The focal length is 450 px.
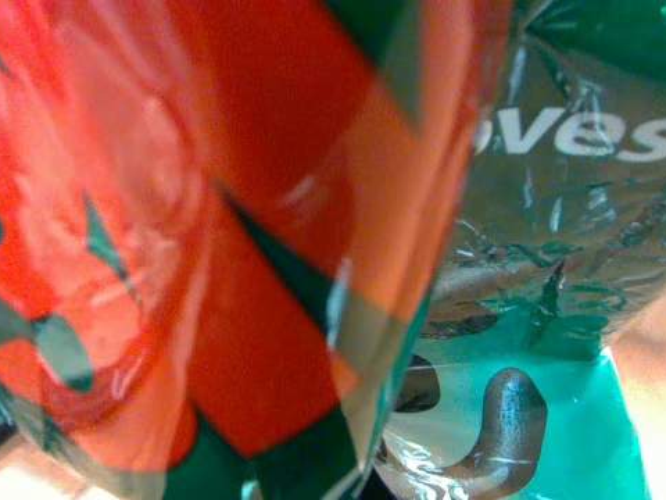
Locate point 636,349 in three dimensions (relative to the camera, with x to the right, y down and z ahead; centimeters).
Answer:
(48.7, 16.0, 76.8)

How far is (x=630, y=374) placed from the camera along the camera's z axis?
697mm

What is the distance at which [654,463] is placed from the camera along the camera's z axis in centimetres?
53.3

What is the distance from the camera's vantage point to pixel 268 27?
0.116 feet

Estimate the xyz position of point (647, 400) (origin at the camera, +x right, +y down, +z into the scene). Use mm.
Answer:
(421, 203, 642)

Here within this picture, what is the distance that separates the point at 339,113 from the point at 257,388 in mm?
27

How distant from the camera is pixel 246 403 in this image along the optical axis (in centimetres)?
4.3

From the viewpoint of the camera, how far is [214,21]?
0.035m

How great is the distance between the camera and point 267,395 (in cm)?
4.3

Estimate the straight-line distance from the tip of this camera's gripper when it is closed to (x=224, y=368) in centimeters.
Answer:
5.8

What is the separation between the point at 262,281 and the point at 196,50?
0.067ft

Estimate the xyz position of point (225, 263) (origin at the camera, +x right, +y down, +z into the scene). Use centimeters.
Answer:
(-1.0, 0.1, 4.0)

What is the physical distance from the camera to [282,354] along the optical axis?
1.69 inches

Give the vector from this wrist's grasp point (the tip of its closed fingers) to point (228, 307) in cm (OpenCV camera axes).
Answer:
(-0.1, -2.9, -5.4)

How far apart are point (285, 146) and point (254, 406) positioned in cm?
2.5

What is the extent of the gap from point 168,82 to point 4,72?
0.015m

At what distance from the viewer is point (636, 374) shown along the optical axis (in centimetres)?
70.0

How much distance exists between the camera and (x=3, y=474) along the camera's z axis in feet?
1.077
